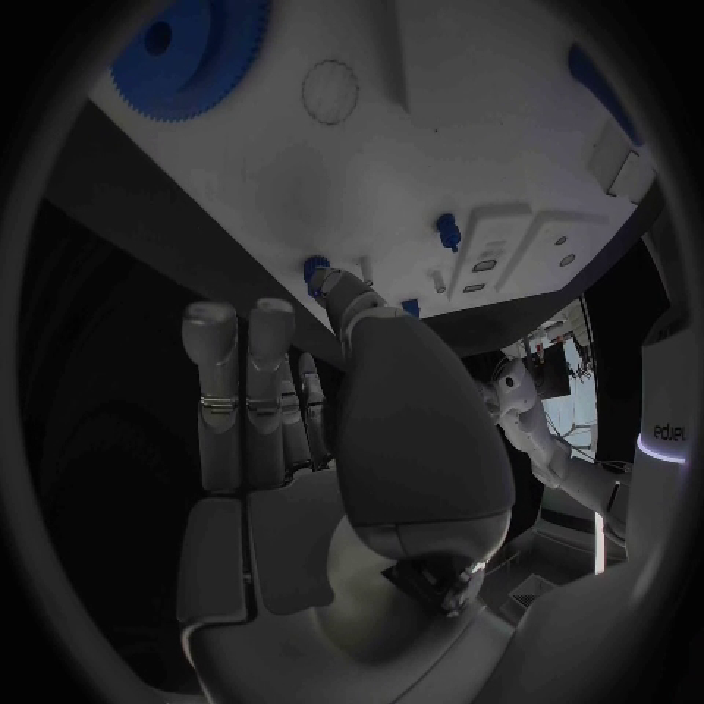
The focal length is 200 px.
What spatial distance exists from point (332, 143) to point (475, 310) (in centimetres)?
29.0

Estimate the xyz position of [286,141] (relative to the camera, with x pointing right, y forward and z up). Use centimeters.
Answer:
(-2.8, 6.9, 7.8)

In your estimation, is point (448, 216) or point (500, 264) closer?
point (448, 216)

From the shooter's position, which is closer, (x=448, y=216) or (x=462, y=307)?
(x=448, y=216)

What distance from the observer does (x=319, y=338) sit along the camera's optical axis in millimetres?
324

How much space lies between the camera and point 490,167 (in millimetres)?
79

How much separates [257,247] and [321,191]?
5.9cm

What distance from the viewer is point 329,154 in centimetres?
7.8

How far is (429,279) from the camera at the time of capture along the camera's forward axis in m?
0.188

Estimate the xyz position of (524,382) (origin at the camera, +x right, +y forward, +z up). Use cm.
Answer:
(30.2, 25.4, -4.3)

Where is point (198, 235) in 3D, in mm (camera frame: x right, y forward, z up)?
(-105, 106, 66)

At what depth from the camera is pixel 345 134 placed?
7.0 cm

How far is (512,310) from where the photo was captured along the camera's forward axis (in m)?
0.277

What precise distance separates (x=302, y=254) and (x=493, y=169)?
0.456ft

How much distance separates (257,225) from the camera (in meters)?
0.109

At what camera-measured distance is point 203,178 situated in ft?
0.235

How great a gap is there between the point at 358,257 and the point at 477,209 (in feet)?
0.314

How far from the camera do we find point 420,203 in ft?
0.353

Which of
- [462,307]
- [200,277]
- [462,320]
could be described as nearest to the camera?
[200,277]

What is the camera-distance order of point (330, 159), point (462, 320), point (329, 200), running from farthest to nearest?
point (462, 320)
point (329, 200)
point (330, 159)

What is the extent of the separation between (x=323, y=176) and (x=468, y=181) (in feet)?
0.287

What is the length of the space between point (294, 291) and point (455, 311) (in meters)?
0.231
